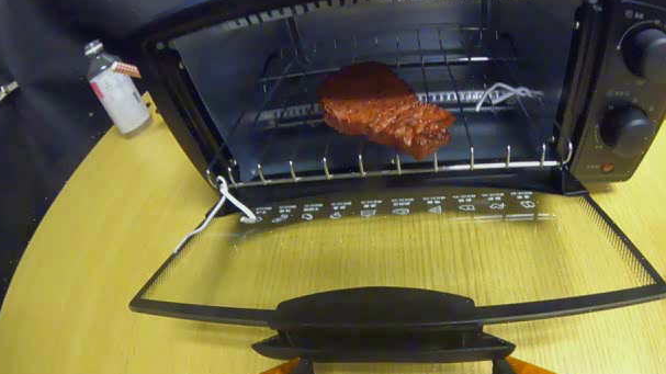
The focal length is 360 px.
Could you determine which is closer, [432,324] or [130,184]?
[432,324]

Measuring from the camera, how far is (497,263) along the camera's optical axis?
0.212m

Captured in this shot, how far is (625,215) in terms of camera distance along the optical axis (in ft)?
0.698

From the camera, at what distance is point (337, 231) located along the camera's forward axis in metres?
0.266

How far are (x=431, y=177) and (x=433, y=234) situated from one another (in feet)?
0.154

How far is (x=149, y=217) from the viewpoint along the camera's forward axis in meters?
0.335

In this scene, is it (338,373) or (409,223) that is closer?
(338,373)

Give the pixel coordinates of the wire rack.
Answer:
(386, 165)

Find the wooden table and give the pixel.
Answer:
(79, 284)

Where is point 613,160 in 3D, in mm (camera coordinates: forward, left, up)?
(195, -193, 27)

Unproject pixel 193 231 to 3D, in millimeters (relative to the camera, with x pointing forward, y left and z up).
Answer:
(296, 123, -42)

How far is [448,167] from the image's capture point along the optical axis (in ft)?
0.785

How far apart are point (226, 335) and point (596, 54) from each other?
30.5cm

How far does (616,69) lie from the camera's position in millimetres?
144

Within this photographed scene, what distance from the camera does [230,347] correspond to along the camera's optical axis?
8.38 inches

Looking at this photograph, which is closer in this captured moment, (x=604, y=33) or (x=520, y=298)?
(x=604, y=33)

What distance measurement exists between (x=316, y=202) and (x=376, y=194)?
4.9 centimetres

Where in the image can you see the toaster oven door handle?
(377, 314)

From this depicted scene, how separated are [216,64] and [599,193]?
0.316m

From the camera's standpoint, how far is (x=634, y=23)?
0.390 feet
